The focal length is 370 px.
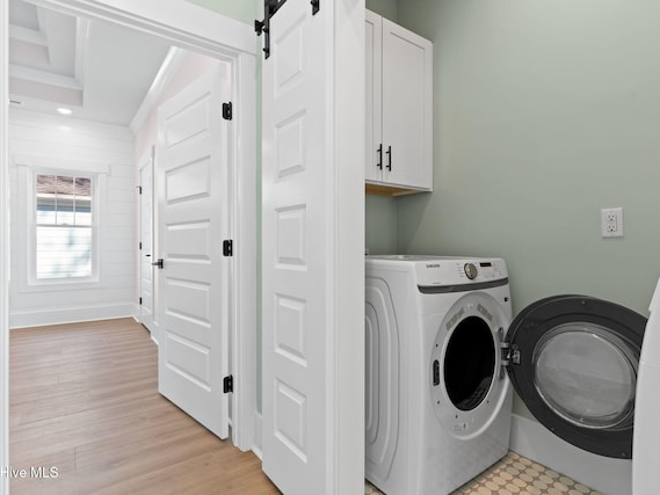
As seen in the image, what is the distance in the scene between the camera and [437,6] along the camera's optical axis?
2251 millimetres

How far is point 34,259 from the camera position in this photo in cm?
483

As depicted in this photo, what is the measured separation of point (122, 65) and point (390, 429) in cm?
405

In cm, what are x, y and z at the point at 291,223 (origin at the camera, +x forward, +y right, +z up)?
(152, -16, 10)

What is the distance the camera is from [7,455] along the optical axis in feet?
4.28

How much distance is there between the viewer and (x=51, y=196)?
4.99m

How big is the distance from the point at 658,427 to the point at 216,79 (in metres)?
2.27

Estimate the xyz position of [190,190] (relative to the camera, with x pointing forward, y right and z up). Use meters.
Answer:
(2.25, -0.85, 0.35)

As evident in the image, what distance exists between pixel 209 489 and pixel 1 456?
78 centimetres

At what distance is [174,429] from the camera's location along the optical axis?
2.14 meters

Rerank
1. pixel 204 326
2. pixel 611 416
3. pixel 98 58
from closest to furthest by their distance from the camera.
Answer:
pixel 611 416 → pixel 204 326 → pixel 98 58

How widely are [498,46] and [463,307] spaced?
1.41 meters

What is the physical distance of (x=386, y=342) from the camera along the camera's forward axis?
1552 mm

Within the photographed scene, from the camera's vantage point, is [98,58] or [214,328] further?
[98,58]

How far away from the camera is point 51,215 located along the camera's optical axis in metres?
4.99

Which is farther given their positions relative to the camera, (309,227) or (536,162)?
(536,162)

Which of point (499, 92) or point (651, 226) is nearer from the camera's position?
point (651, 226)

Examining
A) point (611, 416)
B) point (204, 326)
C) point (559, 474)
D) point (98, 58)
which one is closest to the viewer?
point (611, 416)

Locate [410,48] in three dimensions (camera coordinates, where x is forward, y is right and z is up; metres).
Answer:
(2.12, 0.45, 1.14)

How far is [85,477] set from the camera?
169 cm

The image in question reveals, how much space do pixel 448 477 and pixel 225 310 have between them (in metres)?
1.30

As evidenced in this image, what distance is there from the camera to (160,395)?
8.57 ft

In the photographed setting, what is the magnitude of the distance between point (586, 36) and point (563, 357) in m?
1.41
